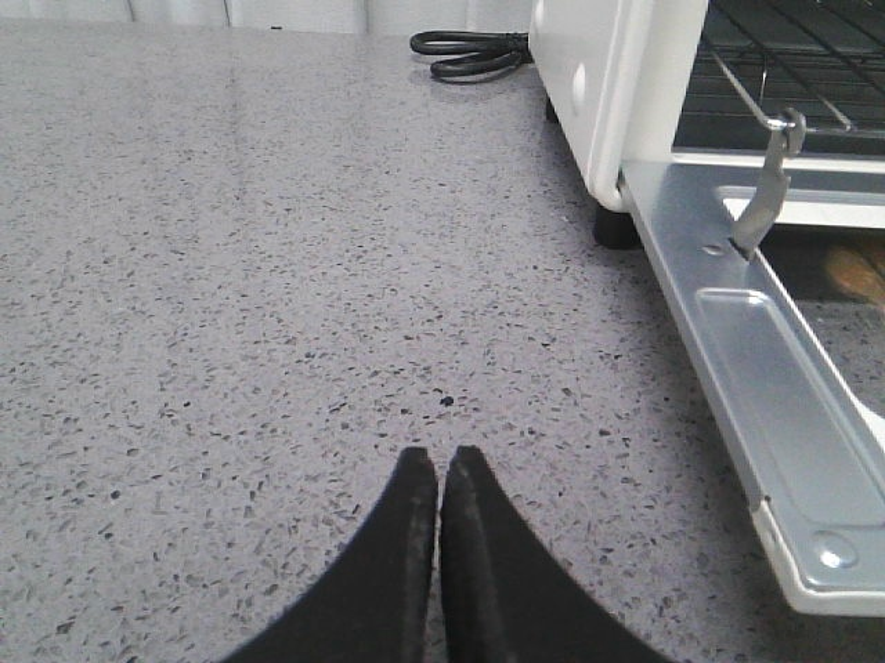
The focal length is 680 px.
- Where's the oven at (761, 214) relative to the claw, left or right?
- Right.
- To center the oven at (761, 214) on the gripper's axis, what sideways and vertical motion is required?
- Right by 93 mm; up by 27 mm.
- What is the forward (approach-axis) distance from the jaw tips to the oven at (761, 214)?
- 95 mm.
